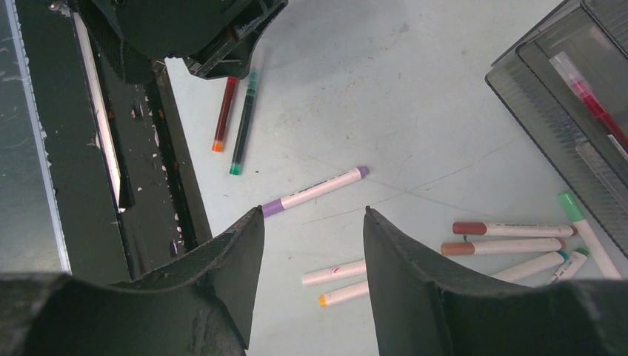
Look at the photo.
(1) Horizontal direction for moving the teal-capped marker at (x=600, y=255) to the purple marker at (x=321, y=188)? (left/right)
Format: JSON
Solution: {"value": "left"}
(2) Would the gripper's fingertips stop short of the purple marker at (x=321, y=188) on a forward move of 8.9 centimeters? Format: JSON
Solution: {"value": true}
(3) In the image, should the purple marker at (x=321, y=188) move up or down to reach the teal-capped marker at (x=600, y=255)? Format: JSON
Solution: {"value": "down"}
